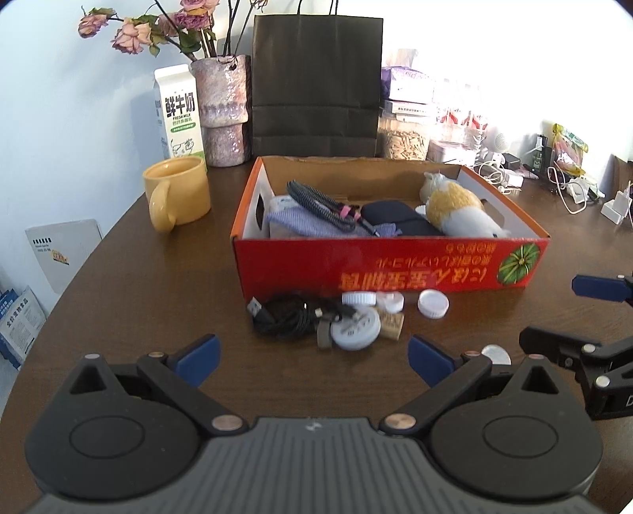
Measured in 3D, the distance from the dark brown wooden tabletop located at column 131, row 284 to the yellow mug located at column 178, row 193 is 13.9 cm.
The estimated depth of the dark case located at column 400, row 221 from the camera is 34.1 cm.
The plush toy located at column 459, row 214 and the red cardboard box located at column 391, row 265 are 11.5 cm apart.
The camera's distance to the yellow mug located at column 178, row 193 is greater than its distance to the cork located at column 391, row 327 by 12.3 cm.
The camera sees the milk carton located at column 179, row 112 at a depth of 45.8 cm.
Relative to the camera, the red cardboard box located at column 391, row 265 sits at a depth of 25.0 cm.
